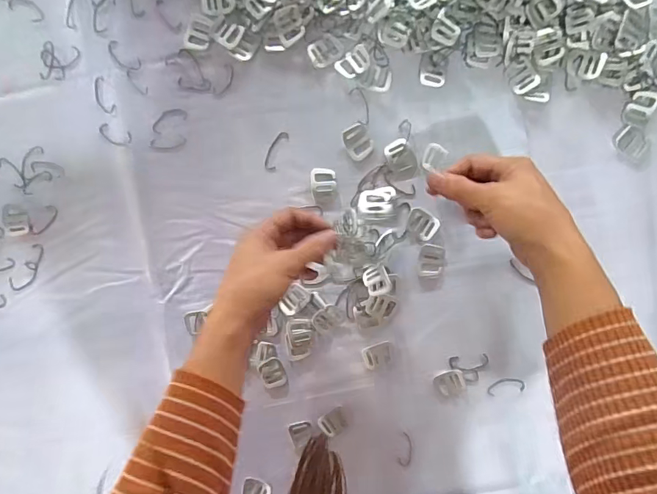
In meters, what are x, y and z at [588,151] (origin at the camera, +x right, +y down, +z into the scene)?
(0.257, -0.093, 0.437)

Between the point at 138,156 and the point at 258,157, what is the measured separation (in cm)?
12.5

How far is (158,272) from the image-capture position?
0.456m

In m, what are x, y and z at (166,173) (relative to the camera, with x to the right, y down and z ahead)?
(-0.166, -0.075, 0.454)

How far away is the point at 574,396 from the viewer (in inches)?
11.11

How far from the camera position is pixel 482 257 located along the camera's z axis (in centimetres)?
43.6

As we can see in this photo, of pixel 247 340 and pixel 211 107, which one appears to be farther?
pixel 211 107

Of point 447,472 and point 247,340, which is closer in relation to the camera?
point 247,340

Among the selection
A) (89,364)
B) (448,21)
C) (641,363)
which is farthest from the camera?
(89,364)

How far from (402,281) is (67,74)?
0.407m

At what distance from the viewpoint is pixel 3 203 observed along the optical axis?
18.22 inches

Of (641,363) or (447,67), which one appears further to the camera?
(447,67)

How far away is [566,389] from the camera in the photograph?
0.290 m

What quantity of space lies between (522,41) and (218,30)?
0.295 meters

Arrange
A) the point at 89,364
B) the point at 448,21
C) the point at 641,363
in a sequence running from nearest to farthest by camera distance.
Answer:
1. the point at 641,363
2. the point at 448,21
3. the point at 89,364

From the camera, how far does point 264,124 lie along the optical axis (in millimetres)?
450

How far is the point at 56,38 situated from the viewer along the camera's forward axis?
461mm

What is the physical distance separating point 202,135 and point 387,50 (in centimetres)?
20.2

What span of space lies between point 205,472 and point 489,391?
30.0 centimetres

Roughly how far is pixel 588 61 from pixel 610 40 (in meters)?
0.023

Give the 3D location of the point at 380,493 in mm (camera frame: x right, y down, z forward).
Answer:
(57, 269, 457)

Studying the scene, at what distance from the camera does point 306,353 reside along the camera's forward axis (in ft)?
1.479

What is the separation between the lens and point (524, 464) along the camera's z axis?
17.56 inches
